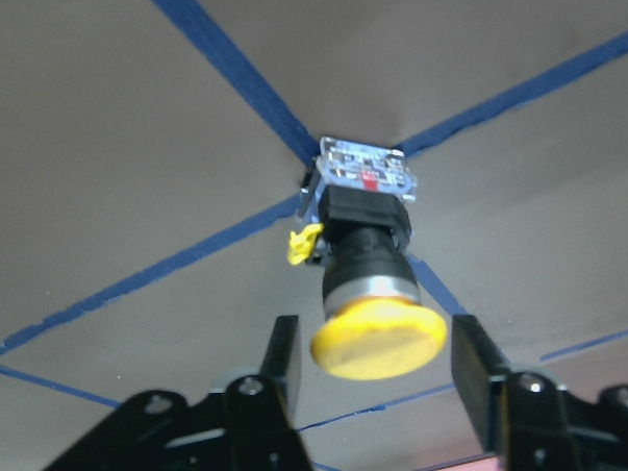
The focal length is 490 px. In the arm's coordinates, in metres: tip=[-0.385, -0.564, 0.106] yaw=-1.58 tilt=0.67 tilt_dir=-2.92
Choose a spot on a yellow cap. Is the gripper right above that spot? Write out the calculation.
Yellow cap: pixel (376, 341)
Spot straight below the gripper: (377, 337)
Error right in the picture ~ -0.001 m
Error up in the picture ~ 0.008 m
Picture right, in the arm's axes = (cos(yaw), sin(yaw)) = (cos(-1.58), sin(-1.58)) = (-0.009, -1.000)
Picture up, in the arm's axes = (-sin(yaw), cos(yaw)) = (1.000, -0.009)
Move = error right * picture right + error up * picture up = -0.001 * (-0.009, -1.000) + 0.008 * (1.000, -0.009) = (0.008, 0.001) m
New position = tip + move = (-0.385, -0.564) + (0.008, 0.001) = (-0.377, -0.563) m
Length of the move = sqrt(0.008**2 + 0.001**2) = 0.008 m
Lined up (within 0.02 m)? 0.008 < 0.02, so yes
